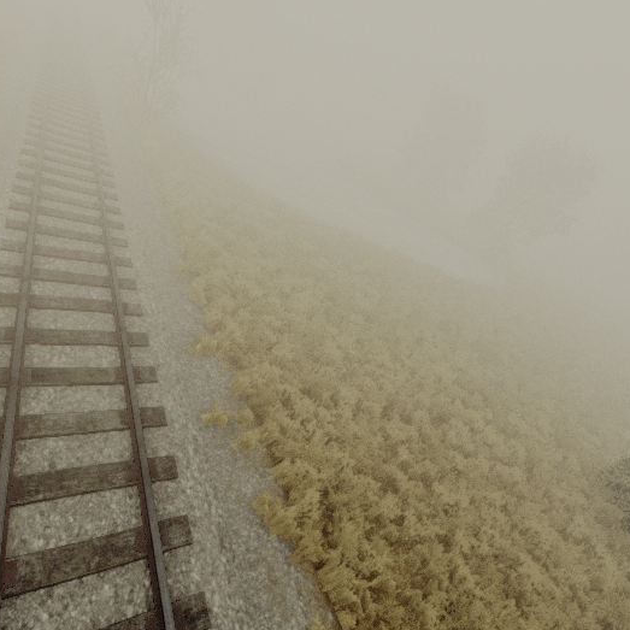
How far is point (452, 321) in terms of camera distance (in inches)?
677

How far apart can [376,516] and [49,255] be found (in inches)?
352

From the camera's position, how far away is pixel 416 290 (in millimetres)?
18009

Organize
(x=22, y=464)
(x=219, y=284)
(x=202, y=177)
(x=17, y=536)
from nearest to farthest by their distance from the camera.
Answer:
(x=17, y=536), (x=22, y=464), (x=219, y=284), (x=202, y=177)

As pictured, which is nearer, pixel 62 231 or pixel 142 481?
pixel 142 481

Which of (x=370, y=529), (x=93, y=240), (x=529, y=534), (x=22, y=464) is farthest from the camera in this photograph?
(x=93, y=240)

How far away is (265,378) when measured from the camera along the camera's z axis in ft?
30.2

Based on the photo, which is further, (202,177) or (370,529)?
(202,177)

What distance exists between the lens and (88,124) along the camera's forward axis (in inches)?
675

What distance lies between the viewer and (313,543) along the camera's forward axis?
558cm

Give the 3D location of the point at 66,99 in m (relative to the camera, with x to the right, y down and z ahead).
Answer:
(-11.68, -10.19, 19.09)

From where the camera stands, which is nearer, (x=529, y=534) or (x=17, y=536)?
(x=17, y=536)

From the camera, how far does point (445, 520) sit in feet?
25.3

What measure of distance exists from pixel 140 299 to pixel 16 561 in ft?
18.4

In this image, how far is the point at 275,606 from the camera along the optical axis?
16.6 feet

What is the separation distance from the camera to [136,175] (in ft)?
50.5

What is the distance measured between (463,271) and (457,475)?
21.8 m

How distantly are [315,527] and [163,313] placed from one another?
564 cm

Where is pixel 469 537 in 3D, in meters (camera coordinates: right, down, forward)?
(3.10, 4.46, 7.48)

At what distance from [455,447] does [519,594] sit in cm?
340
